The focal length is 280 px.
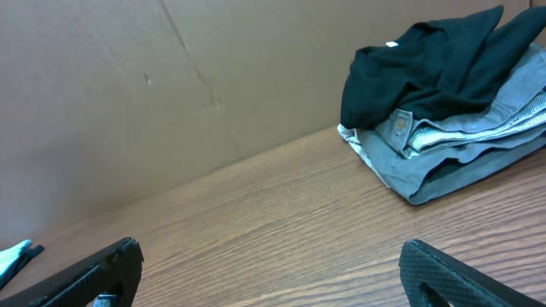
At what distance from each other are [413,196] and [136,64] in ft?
1.79

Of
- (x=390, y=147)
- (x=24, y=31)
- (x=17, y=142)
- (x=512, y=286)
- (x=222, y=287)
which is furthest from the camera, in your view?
(x=17, y=142)

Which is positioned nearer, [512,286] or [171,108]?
[512,286]

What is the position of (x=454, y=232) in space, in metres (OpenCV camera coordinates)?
(0.189, 0.083, 0.283)

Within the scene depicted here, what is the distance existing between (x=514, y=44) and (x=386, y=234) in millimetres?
281

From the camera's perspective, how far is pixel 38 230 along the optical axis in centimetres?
73.0

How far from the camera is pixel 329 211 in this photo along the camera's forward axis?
0.38 m

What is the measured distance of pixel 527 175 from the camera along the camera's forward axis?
0.31 meters

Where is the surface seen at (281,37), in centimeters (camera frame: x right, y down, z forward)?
(2.1, -22.8, 54.9)

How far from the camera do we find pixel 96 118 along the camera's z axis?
0.60 metres

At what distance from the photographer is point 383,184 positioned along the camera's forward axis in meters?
0.39

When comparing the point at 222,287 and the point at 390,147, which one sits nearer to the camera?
the point at 222,287

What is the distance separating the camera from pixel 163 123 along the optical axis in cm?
61.2

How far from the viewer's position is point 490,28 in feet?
1.19

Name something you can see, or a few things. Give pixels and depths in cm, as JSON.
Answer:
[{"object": "black T-shirt", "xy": [426, 68], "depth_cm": 37.4}, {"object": "brown cardboard wall", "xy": [129, 102], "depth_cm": 58.7}]

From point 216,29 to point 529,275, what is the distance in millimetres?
558

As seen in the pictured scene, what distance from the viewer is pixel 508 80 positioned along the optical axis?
334mm

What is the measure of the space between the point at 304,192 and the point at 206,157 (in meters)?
0.30
